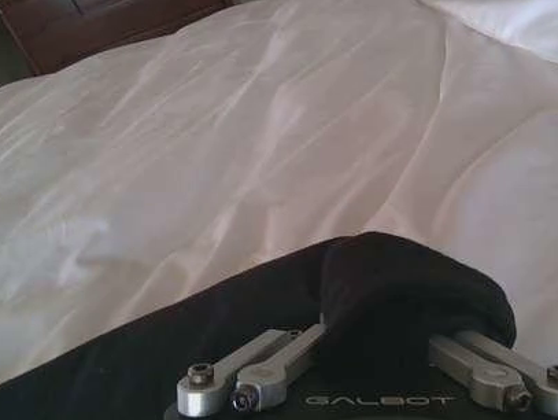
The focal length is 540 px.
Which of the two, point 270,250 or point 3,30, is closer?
point 270,250

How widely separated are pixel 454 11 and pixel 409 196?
462mm

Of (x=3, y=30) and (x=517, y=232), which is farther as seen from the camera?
(x=3, y=30)

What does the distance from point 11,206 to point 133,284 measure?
0.304 metres

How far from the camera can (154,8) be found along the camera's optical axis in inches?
112.44

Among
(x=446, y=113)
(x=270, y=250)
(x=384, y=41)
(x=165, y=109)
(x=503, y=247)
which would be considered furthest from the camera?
(x=165, y=109)

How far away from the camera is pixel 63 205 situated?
60.2 cm

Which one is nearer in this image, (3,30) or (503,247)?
(503,247)

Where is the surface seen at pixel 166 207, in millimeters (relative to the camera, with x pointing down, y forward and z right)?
(-2, 524, -105)

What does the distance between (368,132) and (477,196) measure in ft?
0.566

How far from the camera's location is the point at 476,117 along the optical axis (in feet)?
1.382

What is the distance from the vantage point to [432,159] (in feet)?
1.269

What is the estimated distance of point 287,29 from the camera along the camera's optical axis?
0.921m

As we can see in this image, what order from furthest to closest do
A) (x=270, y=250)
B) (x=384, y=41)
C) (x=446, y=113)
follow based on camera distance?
(x=384, y=41) → (x=446, y=113) → (x=270, y=250)

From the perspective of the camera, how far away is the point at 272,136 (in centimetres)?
56.4

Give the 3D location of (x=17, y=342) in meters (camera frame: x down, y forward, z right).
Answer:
(0.099, 0.423, -0.194)

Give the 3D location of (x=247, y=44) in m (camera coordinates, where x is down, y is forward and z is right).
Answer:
(-0.300, 0.976, -0.056)

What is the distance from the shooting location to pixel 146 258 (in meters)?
0.468

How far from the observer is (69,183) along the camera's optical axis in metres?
0.660

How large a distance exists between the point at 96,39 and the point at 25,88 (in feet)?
5.277

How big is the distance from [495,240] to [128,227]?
0.342 metres

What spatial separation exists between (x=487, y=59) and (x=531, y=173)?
9.58 inches

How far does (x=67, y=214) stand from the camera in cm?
57.2
